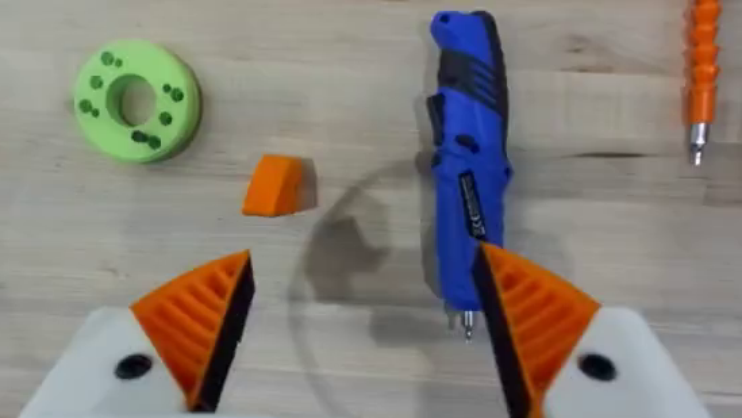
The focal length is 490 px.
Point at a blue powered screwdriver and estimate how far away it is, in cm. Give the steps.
Pixel: (469, 107)
Opposite edges: (433, 176), (510, 172)
Apparent size = sqrt((510 - 433)^2 + (176 - 172)^2) = 77 px
Physical size: about 5.2 cm
Distance from the camera = focal length * physical size / apparent size = 490 * 5.2 / 77 = 33.1 cm
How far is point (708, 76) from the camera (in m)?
0.34
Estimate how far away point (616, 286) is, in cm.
36.6
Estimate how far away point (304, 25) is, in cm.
36.6
